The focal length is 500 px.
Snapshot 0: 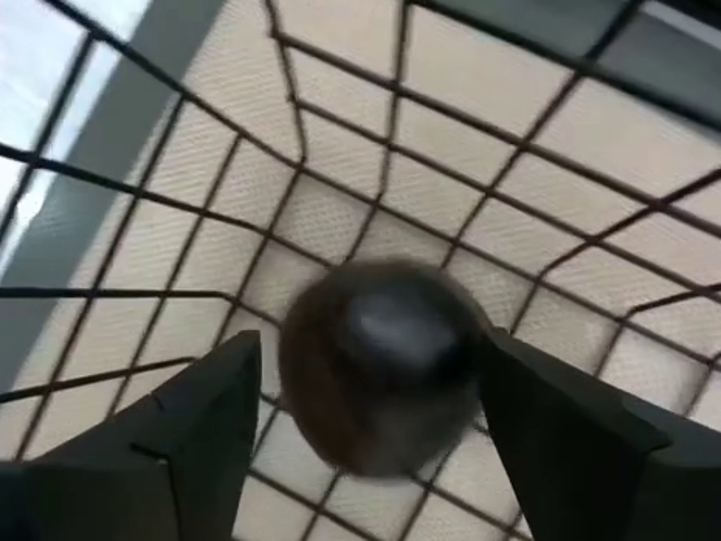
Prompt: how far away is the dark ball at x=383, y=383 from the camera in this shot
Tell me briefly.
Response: It's roughly 0.11m from the lens.

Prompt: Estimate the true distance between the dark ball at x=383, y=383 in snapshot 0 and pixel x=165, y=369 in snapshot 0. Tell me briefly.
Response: Approximately 0.10m.

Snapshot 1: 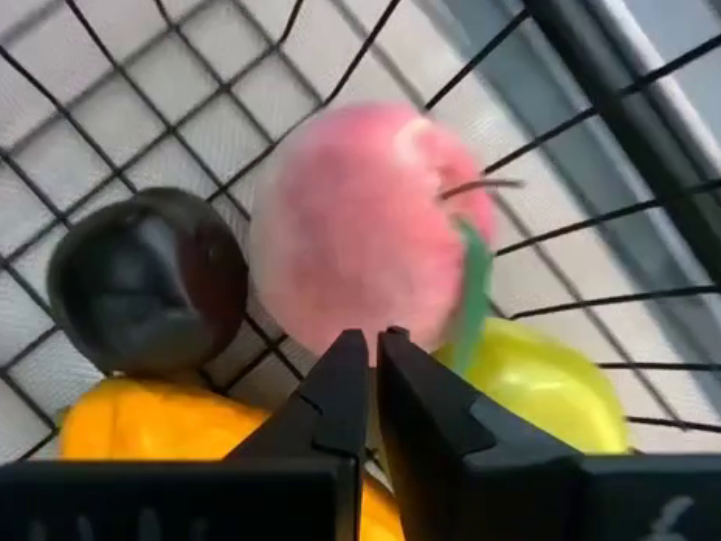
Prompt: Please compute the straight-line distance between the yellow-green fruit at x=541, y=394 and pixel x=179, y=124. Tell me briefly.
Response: I get 0.15m.

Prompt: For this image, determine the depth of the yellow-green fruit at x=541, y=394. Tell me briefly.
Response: Maybe 0.14m.

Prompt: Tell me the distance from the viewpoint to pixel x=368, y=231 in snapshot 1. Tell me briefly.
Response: Somewhere near 0.12m.

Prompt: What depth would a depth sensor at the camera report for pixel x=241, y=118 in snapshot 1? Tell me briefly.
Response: Roughly 0.19m from the viewpoint.

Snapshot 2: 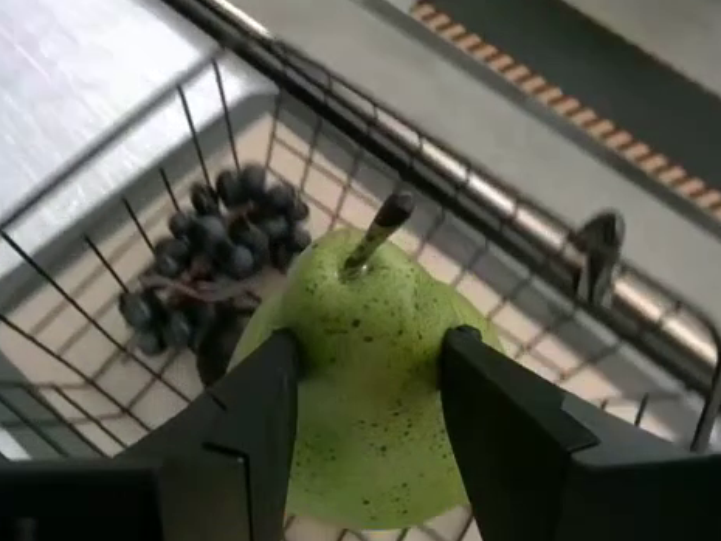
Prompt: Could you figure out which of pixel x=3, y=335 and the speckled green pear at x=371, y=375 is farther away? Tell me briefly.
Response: Pixel x=3, y=335 is deeper.

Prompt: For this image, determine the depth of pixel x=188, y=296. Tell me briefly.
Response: That's 0.27m.

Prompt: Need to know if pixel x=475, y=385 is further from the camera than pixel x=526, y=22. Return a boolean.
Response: False

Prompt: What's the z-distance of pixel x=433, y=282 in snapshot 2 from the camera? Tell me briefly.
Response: Around 0.11m.

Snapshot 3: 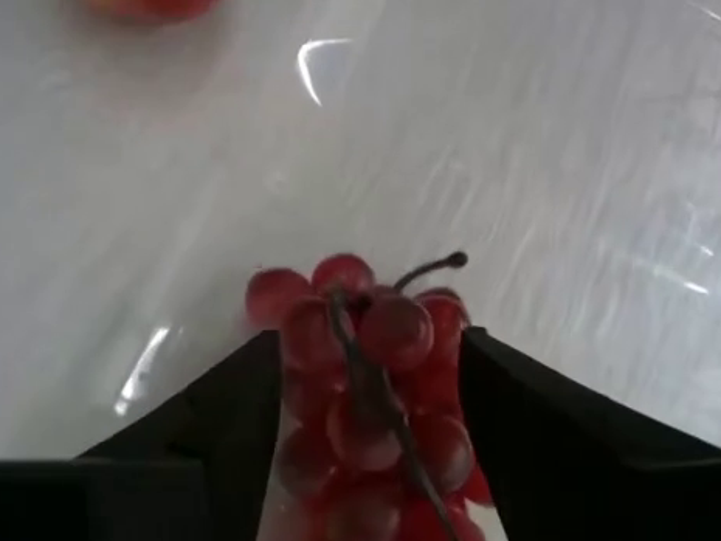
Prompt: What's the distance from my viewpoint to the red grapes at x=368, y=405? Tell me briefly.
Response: Depth: 0.11m.

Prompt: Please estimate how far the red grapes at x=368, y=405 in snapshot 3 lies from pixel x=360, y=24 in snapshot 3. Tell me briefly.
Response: My estimate is 0.14m.

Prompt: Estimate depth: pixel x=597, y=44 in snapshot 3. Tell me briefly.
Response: Maybe 0.22m.

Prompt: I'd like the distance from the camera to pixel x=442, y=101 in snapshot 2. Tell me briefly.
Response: 1.50m or so.

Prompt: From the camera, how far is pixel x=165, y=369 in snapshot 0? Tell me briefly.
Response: Estimated at 0.18m.

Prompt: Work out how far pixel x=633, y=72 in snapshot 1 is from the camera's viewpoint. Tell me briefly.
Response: Roughly 0.21m.

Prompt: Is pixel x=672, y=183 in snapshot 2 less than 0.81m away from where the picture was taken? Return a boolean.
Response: False

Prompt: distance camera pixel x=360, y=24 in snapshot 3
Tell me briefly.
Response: That's 0.19m.

